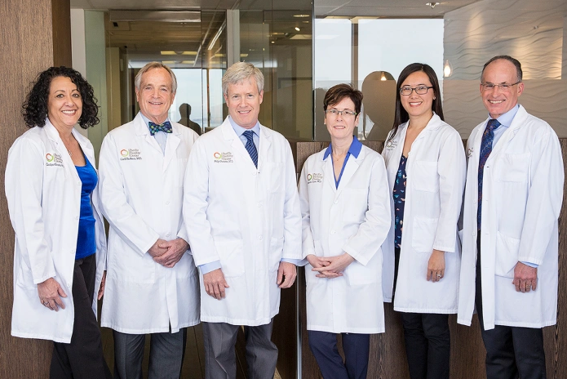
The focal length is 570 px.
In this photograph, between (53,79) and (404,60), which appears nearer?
(53,79)

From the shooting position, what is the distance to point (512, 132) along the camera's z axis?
2.50m

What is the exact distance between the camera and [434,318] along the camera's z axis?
2.70 m

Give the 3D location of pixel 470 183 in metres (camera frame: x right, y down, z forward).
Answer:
(0.85, -0.03, 2.60)

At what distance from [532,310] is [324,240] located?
3.11 feet

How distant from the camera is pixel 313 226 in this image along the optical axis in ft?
8.93

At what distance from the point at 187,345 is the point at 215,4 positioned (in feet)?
13.2

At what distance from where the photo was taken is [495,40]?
355 cm

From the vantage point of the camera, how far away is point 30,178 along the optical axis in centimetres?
231

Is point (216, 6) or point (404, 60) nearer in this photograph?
point (404, 60)

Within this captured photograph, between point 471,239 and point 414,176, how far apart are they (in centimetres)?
38

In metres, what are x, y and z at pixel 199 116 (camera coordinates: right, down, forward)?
(-1.35, -1.17, 9.15)

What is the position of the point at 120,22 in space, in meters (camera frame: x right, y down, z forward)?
(-2.37, -2.42, 8.27)

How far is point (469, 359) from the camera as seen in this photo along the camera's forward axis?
10.1ft

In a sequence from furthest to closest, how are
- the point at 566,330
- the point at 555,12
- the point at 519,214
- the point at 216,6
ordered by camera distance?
1. the point at 216,6
2. the point at 555,12
3. the point at 566,330
4. the point at 519,214

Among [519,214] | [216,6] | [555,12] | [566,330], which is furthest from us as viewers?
[216,6]

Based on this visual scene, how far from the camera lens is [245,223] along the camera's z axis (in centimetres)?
252

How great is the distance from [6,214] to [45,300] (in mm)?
610

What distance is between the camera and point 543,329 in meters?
2.98

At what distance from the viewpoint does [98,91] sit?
7337mm

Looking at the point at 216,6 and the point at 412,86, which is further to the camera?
the point at 216,6

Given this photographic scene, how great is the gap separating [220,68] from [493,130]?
433cm

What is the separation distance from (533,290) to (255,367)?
1293mm
